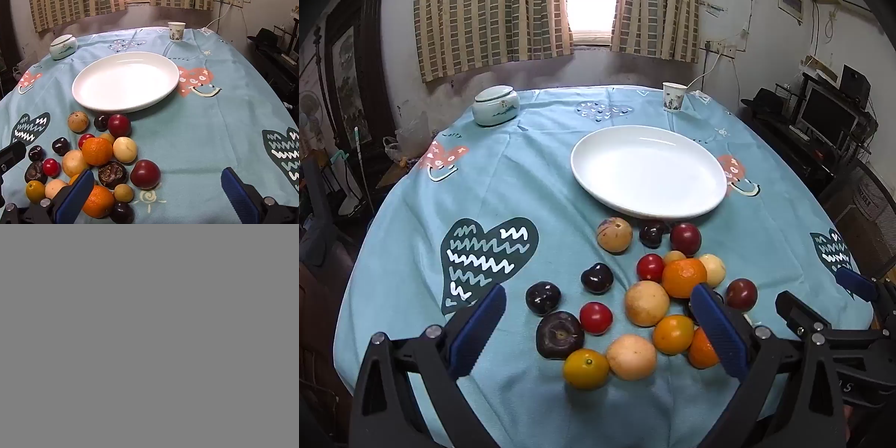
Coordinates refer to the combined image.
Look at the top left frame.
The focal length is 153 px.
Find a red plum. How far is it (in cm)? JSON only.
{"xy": [146, 173], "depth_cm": 18.6}
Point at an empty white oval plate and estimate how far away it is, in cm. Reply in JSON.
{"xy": [100, 82], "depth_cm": 36.4}
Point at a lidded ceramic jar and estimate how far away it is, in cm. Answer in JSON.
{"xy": [62, 47], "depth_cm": 48.9}
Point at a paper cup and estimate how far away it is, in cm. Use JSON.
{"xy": [175, 32], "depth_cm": 53.2}
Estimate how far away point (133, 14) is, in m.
0.980
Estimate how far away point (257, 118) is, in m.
0.278
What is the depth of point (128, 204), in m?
0.170
